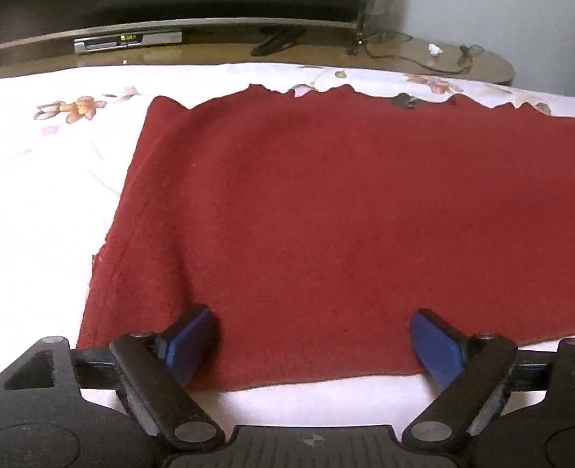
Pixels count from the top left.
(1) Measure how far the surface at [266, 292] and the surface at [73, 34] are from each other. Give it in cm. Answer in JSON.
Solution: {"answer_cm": 87}
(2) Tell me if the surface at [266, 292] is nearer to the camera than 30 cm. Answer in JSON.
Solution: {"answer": true}
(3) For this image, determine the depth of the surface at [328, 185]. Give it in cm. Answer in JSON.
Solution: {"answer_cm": 22}
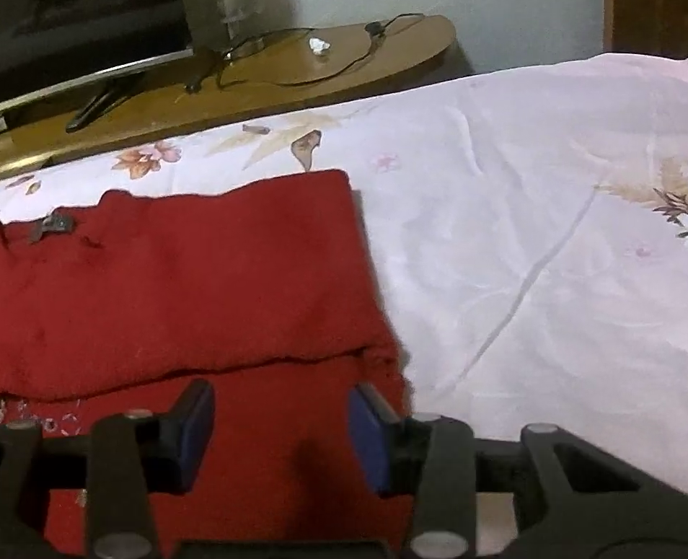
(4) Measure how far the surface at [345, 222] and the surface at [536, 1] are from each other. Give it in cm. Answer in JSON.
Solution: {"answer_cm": 106}
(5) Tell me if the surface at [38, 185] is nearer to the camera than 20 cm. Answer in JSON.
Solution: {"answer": false}
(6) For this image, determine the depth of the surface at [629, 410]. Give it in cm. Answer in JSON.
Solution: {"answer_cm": 21}
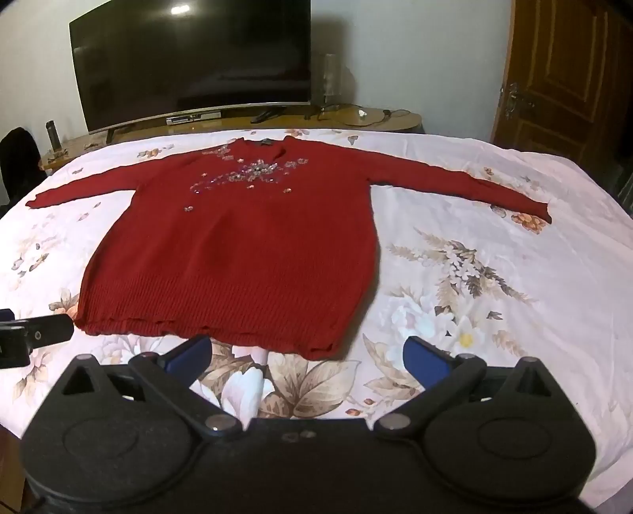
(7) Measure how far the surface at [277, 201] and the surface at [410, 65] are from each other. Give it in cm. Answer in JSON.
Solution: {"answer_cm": 119}
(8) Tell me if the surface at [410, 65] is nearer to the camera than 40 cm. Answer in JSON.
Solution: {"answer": false}
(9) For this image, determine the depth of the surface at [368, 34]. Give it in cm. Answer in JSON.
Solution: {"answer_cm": 101}
